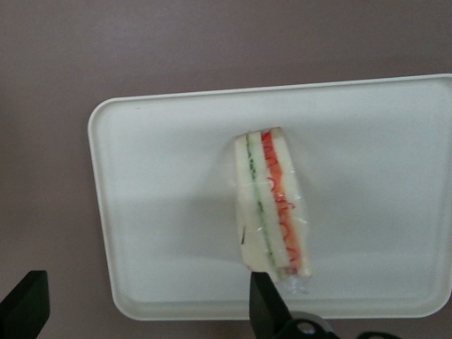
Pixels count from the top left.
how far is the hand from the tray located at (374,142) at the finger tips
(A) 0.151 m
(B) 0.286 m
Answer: (B)
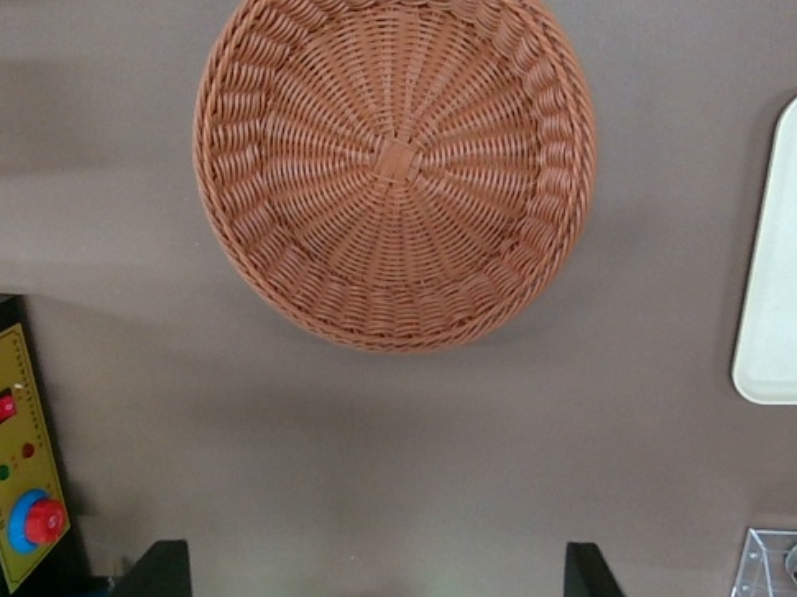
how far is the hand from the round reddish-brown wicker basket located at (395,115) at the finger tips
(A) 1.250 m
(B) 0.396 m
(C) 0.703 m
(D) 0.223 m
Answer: (B)
